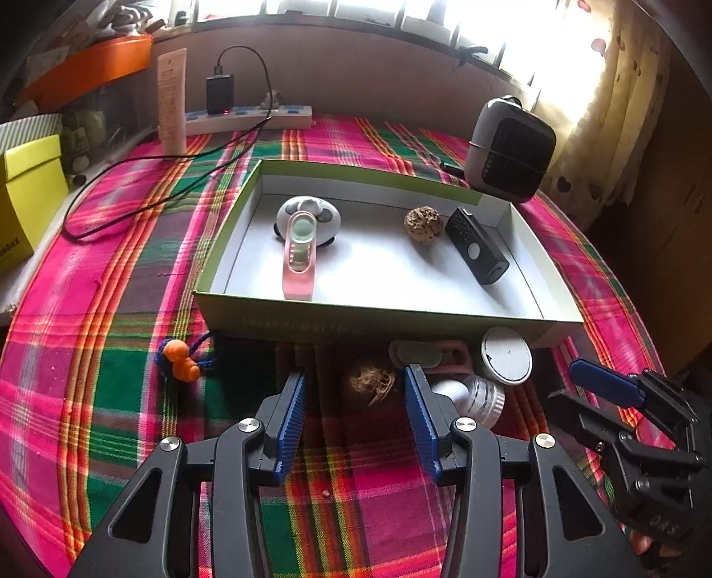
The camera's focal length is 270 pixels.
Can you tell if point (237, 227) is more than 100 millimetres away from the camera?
yes

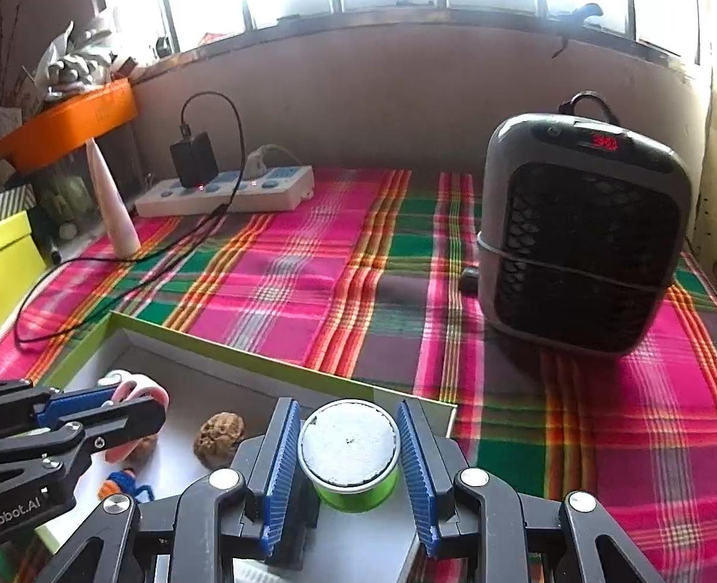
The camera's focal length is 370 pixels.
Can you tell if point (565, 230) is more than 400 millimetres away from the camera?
no

